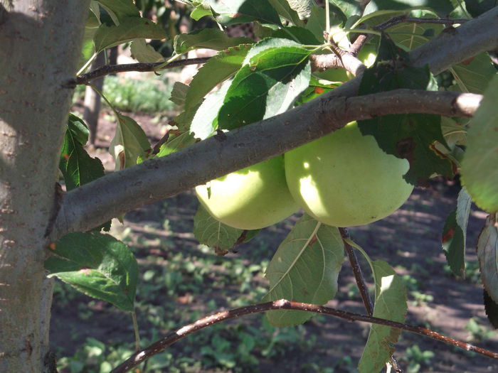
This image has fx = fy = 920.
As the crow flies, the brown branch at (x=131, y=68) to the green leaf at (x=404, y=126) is 8.3 in.
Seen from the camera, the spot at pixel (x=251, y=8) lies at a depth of 23.0 in.
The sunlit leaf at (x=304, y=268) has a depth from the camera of 26.5 in.
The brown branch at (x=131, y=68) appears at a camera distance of 24.8 in.
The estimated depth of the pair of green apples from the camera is 22.0 in.
